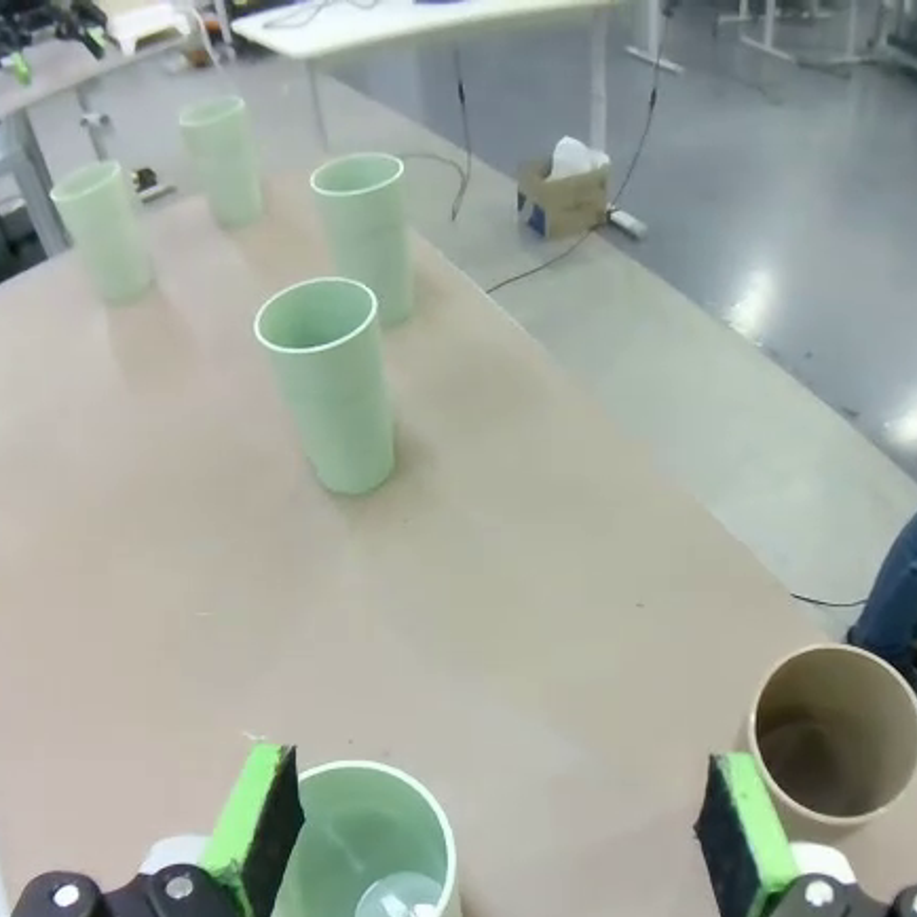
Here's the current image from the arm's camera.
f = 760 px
What would you say the width of the mint cup seen at column 345, row 364 is? Roughly is fine.
7 cm.
camera to the taupe-brown cup seen at column 837, row 738 distance pls
Roughly is fine.
36 cm.
How far does the mint cup seen at column 345, row 364 lie from the point of view of this shot? Roughly is fine.
50 cm.
